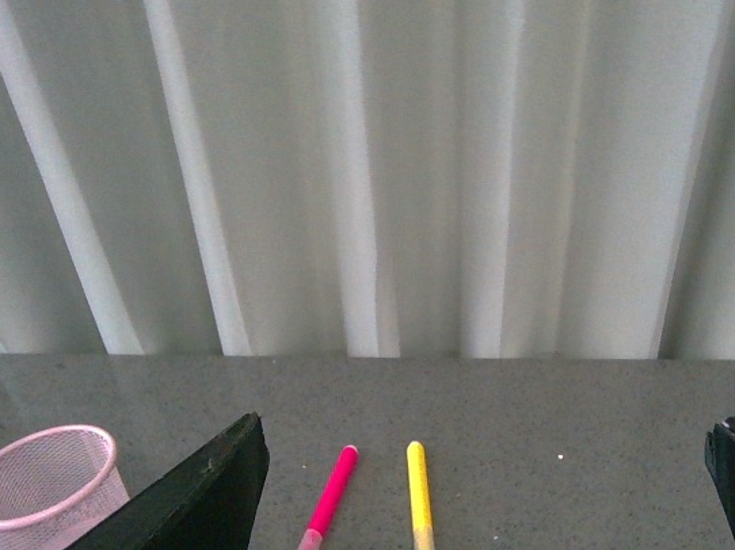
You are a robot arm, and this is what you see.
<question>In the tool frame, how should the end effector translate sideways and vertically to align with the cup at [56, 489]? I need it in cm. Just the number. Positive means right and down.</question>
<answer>[-29.2, 24.7]</answer>
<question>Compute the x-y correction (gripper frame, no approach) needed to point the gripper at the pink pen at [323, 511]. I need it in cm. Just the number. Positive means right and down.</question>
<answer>[-9.8, 28.7]</answer>
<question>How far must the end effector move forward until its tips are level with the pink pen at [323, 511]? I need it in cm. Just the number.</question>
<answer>21.9</answer>
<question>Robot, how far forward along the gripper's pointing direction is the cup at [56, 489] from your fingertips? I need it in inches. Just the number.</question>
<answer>8.0</answer>
